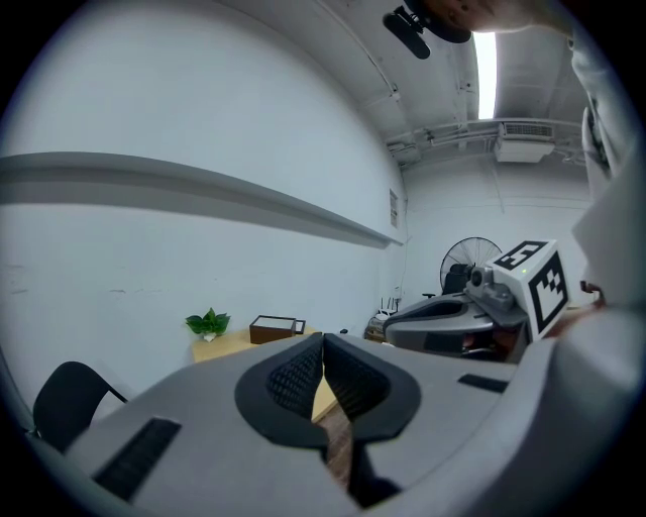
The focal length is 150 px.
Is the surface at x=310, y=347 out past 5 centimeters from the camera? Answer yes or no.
yes

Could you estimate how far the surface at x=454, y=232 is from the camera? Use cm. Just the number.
216.1

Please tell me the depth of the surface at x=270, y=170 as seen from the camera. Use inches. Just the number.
28.1

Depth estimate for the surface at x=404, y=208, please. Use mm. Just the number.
2722

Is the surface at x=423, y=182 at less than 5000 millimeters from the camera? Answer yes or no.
yes

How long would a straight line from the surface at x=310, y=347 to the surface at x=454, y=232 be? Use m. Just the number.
3.156

